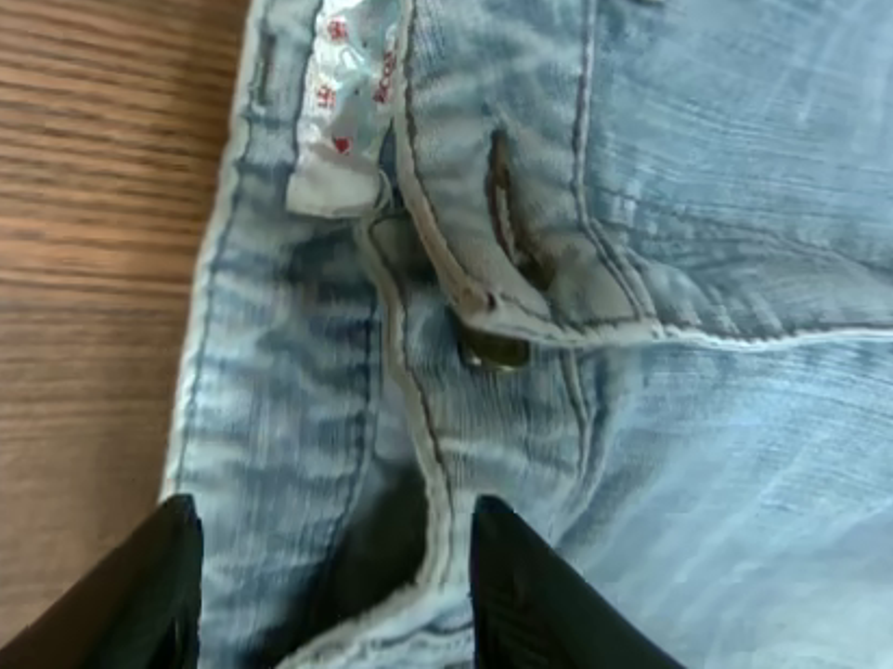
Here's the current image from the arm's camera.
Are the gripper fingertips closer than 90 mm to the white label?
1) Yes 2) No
1

